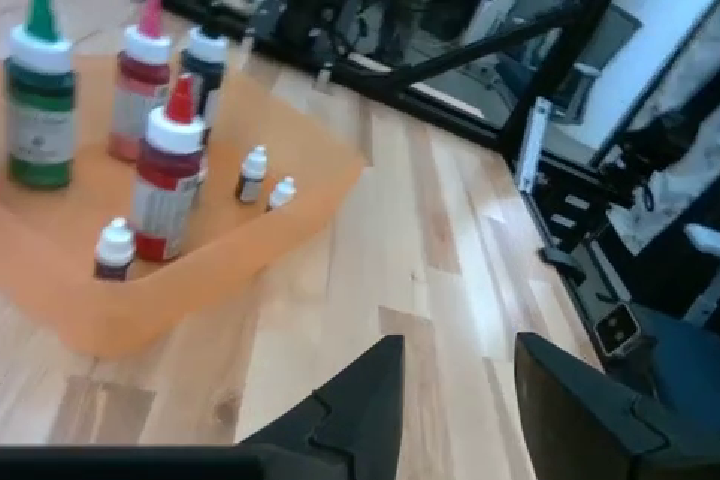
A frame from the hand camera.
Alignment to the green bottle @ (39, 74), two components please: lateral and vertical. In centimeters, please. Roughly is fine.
23 centimeters left and 7 centimeters up
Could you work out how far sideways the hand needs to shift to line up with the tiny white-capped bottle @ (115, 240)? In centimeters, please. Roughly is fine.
18 centimeters left
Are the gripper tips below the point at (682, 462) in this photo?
no
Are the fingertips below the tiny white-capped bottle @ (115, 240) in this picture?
yes
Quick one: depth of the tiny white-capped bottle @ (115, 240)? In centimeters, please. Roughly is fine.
26 centimeters
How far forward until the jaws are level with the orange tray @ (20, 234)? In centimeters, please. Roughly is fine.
13 centimeters
